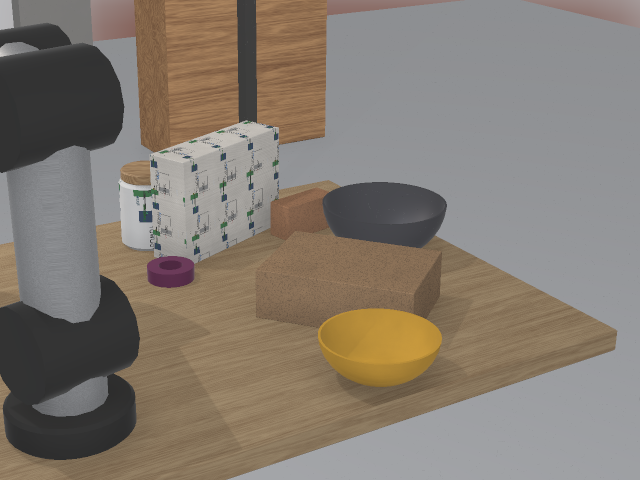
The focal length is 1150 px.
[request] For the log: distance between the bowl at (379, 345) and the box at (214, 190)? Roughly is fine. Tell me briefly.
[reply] ~38 centimeters
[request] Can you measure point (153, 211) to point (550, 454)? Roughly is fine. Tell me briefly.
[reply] That's roughly 124 centimeters.
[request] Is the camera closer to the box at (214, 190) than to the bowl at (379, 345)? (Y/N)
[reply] N.
